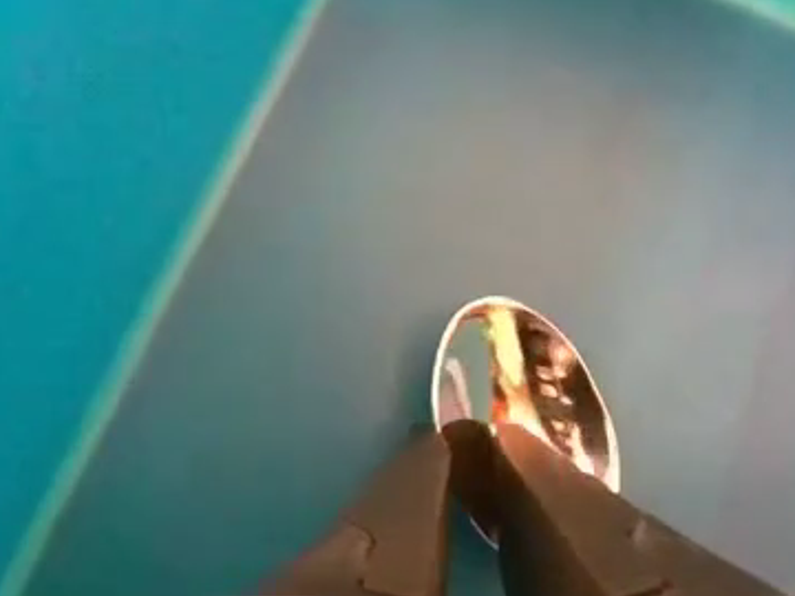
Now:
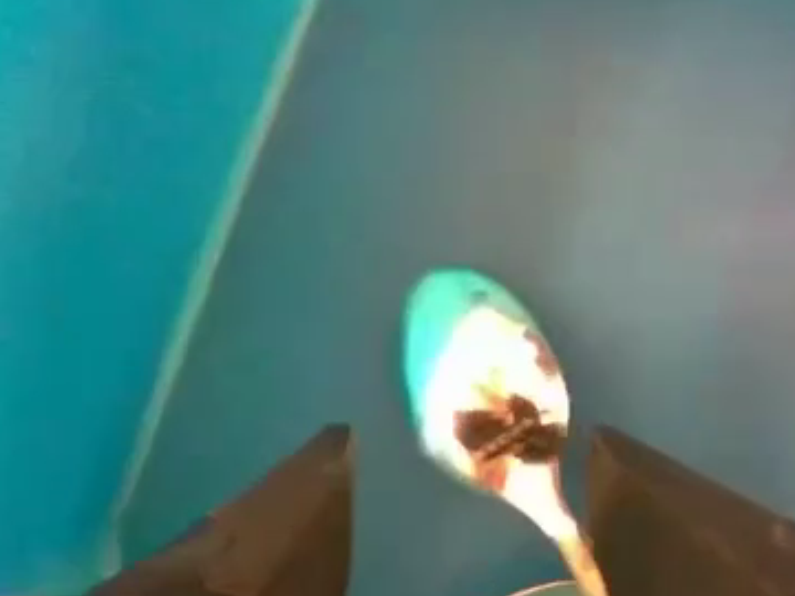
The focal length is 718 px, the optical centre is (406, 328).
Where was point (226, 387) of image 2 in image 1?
[158, 413]
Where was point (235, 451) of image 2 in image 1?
[158, 500]
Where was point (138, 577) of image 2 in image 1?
on the gripper
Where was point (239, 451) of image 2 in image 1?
[165, 500]
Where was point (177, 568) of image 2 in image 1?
on the gripper
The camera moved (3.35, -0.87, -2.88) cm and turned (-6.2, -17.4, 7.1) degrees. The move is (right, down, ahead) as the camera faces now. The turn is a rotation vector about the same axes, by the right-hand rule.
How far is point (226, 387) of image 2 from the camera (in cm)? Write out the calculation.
Same point in image 1: (158, 413)
Lens distortion: small
With the camera's turn undone = (158, 413) rotated by (6.2, 17.4, -7.1) degrees = (393, 347)
Parallax in x = 393 − 226 = 167 px
Pixels from centre = 393 − 406 = -13 px
Depth = (focal length × move right − pixels from centre × move ahead) ÷ parallax = (718 × 3.35 − (-13) × (-2.88)) ÷ 167 = (2405.3 − 37.44) ÷ 167 = 2367.86 ÷ 167 = 14.2 cm
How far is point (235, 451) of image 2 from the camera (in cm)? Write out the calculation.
Same point in image 1: (158, 500)
Lens distortion: small
With the camera's turn undone = (158, 500) rotated by (6.2, 17.4, -7.1) degrees = (404, 427)
Parallax in x = 404 − 235 = 169 px
Pixels from centre = 404 − 406 = -2 px
Depth = (focal length × move right − pixels from centre × move ahead) ÷ parallax = (718 × 3.35 − (-2) × (-2.88)) ÷ 169 = (2405.3 − 5.76) ÷ 169 = 2399.54 ÷ 169 = 14.2 cm
